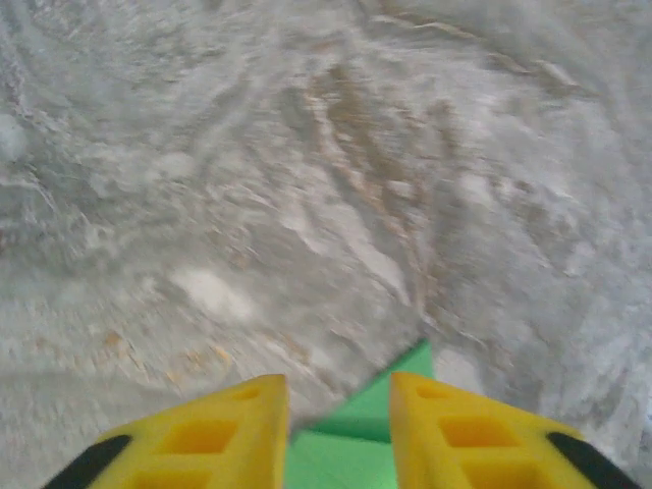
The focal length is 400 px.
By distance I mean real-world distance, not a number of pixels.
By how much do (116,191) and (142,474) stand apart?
8.1cm

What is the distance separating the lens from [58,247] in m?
0.106

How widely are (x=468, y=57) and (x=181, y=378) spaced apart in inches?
7.72

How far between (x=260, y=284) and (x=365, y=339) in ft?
0.209

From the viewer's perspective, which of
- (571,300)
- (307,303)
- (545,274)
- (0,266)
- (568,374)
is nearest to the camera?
(0,266)

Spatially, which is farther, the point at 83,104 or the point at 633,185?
the point at 633,185

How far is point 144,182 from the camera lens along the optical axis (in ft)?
0.382

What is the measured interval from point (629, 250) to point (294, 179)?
1.387 feet

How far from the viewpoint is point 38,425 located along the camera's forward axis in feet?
0.356

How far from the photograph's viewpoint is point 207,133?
0.413 feet

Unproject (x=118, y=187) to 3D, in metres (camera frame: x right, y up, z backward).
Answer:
(-0.060, 0.016, -0.113)

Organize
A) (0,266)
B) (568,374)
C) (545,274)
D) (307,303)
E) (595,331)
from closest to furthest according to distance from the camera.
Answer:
(0,266)
(307,303)
(545,274)
(568,374)
(595,331)

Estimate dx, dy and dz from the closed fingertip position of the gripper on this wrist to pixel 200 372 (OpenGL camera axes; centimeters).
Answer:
(-4.6, -0.8, -4.3)

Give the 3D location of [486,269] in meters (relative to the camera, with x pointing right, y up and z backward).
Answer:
(0.094, -0.015, -0.242)

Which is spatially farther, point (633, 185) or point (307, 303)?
point (633, 185)

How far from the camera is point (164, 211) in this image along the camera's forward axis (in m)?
0.121

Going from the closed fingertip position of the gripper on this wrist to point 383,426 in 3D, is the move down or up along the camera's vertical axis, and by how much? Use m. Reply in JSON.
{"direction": "down", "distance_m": 0.057}

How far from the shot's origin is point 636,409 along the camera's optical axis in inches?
21.06

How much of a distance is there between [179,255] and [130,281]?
16 millimetres

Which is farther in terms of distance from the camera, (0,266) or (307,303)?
(307,303)

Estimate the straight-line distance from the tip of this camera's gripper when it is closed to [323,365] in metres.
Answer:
0.080

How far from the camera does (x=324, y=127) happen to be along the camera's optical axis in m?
0.153

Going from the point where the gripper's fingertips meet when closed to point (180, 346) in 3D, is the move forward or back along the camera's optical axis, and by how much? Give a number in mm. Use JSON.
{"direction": "forward", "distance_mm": 38}

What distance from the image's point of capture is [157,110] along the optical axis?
116 mm

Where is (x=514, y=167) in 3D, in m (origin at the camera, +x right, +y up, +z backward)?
(0.113, 0.048, -0.245)

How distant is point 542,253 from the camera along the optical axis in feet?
0.942
